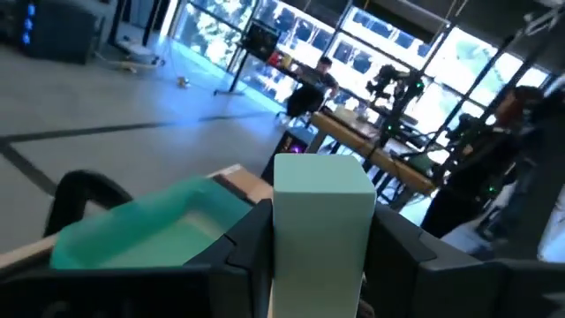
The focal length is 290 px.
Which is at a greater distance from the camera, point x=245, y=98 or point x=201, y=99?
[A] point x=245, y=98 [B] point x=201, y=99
[A] point x=245, y=98
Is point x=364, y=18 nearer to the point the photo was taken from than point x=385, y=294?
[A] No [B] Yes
[A] No
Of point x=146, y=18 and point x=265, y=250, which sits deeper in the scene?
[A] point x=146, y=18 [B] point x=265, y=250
[A] point x=146, y=18
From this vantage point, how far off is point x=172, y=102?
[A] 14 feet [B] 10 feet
[B] 10 feet
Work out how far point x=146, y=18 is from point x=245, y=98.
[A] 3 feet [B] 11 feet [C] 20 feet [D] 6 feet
[D] 6 feet
